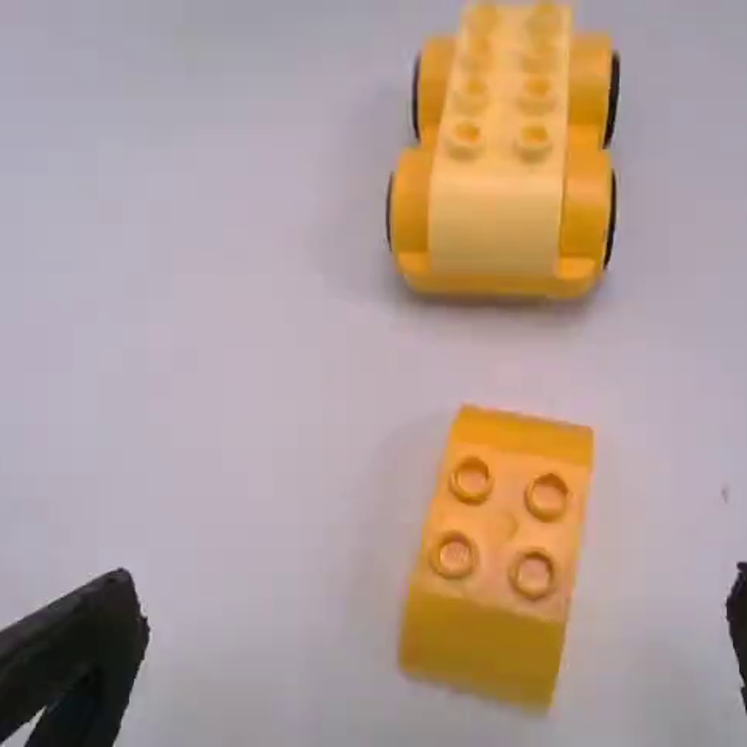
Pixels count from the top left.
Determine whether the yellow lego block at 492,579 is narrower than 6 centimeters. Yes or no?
yes
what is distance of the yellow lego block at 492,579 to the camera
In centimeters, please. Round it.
11
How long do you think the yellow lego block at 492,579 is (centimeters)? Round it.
6
